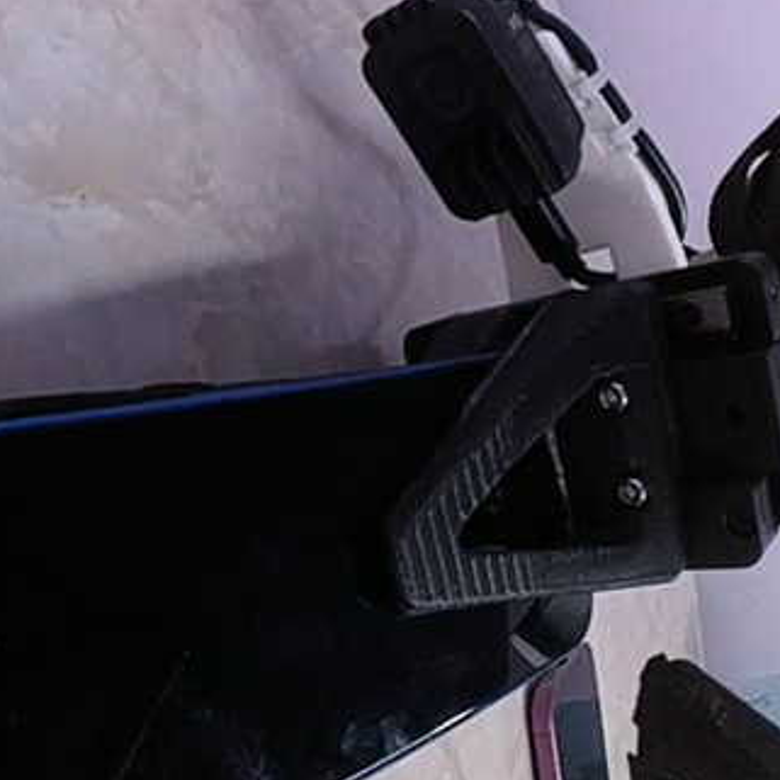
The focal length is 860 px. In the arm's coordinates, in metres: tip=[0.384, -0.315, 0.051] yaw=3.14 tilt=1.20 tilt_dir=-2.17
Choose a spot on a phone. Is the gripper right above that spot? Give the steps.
Phone: pixel (564, 696)
Where the gripper would land: (127, 720)
Offset right in the image ≈ 0.230 m
Offset up in the image ≈ -0.011 m (as if seen from straight overhead; perspective puts the point's pixel above the landing spot)
Image right, in the arm's axes = (cos(yaw), sin(yaw)) = (cos(3.14), sin(3.14)) = (-1.000, 0.002)
Image up, in the arm's axes = (-sin(yaw), cos(yaw)) = (-0.002, -1.000)
Move = offset right · image right + offset up · image up = 0.230 · (-1.000, 0.002) + (-0.011) · (-0.002, -1.000) = (-0.230, 0.011) m
Target = tip + move = (0.384, -0.315) + (-0.230, 0.011) = (0.154, -0.304) m
Distance to move = √((-0.230)² + 0.011²) = 0.230 m
Lined up (within 0.02 m)? 0.230 ≥ 0.02, so no
